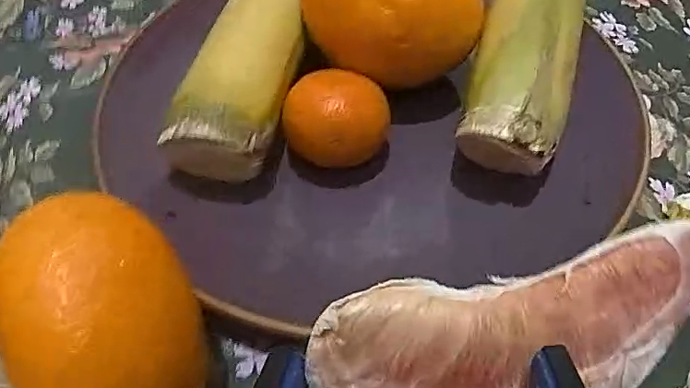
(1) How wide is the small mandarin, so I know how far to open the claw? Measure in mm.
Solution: 34 millimeters.
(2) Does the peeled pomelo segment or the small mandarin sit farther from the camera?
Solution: The small mandarin.
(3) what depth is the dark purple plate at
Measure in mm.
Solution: 171 millimeters.
